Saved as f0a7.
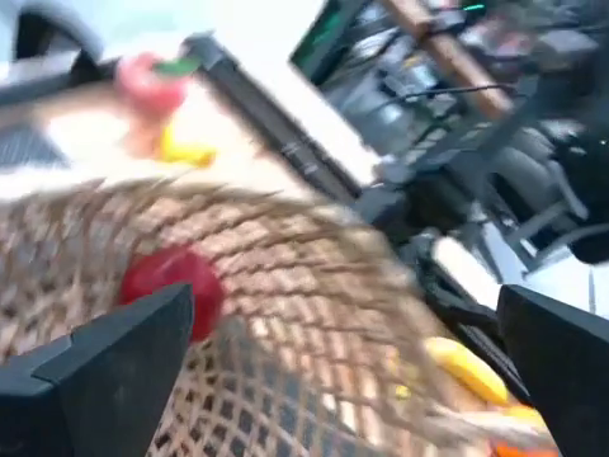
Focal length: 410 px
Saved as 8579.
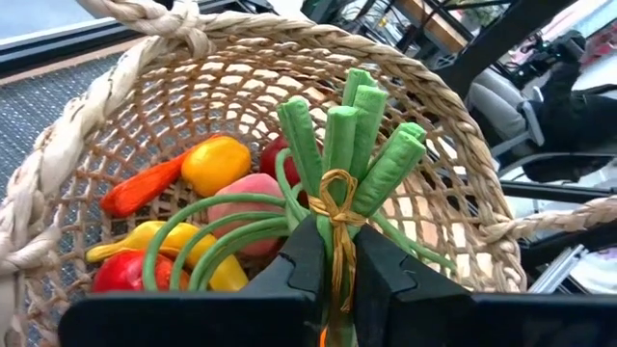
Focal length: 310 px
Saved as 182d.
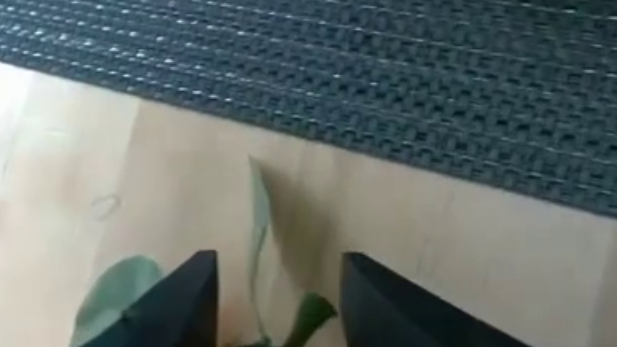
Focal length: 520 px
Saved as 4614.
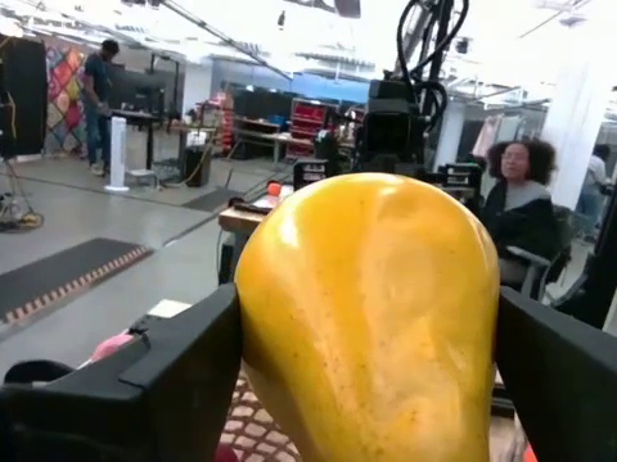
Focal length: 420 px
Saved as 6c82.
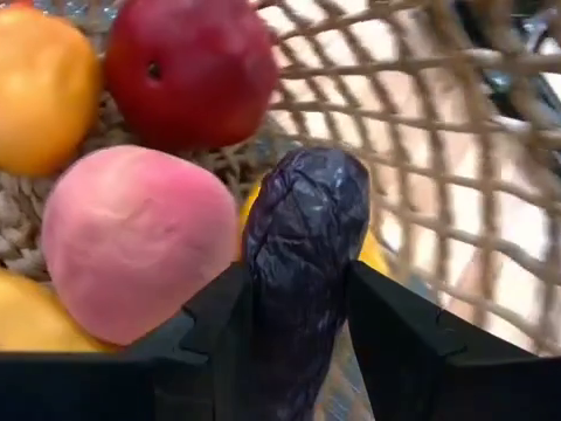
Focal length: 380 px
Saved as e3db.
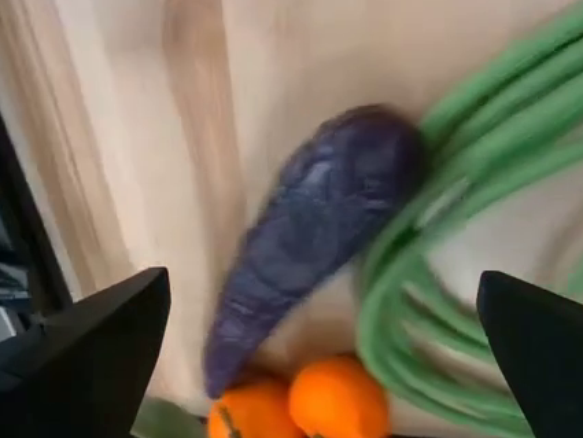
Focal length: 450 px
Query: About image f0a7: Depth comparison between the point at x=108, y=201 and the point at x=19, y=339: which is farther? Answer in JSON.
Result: {"estimate": "point at x=19, y=339"}
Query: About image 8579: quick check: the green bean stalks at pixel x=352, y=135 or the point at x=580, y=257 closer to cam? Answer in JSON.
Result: {"estimate": "green bean stalks at pixel x=352, y=135"}
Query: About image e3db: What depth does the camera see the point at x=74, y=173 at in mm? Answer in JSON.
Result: {"estimate_mm": 199}
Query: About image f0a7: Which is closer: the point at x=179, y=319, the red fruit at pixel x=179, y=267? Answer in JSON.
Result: {"estimate": "point at x=179, y=319"}
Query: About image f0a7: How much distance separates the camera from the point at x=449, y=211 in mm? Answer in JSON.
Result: {"estimate_mm": 479}
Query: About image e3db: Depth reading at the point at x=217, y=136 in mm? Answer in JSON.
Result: {"estimate_mm": 180}
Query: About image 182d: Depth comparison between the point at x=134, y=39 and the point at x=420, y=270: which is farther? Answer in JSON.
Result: {"estimate": "point at x=134, y=39"}
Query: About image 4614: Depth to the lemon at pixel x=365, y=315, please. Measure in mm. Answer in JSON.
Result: {"estimate_mm": 84}
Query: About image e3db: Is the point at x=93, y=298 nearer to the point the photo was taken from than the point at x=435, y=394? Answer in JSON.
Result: {"estimate": true}
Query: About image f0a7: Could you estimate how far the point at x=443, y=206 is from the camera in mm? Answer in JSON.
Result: {"estimate_mm": 479}
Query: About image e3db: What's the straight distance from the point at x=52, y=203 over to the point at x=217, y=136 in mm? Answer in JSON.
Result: {"estimate_mm": 85}
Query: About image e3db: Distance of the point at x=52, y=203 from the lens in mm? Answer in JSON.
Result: {"estimate_mm": 200}
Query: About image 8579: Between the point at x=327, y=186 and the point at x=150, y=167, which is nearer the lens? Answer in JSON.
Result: {"estimate": "point at x=327, y=186"}
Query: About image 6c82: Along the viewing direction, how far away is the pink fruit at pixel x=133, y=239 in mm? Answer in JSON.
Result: {"estimate_mm": 120}
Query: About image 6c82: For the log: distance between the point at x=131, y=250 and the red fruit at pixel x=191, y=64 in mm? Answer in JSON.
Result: {"estimate_mm": 74}
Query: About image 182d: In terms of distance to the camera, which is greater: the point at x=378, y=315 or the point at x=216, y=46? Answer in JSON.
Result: {"estimate": "point at x=216, y=46"}
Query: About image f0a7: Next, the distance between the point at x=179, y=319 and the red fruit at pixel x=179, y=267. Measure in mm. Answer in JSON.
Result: {"estimate_mm": 217}
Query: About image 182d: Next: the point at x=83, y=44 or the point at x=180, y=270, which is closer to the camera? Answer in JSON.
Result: {"estimate": "point at x=180, y=270"}
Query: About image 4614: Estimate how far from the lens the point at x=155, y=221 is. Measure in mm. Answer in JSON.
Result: {"estimate_mm": 4401}
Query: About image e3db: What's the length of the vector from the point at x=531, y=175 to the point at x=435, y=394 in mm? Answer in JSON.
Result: {"estimate_mm": 119}
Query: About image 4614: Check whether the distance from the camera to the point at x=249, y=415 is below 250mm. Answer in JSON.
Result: {"estimate": false}
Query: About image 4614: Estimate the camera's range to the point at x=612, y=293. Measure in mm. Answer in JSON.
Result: {"estimate_mm": 592}
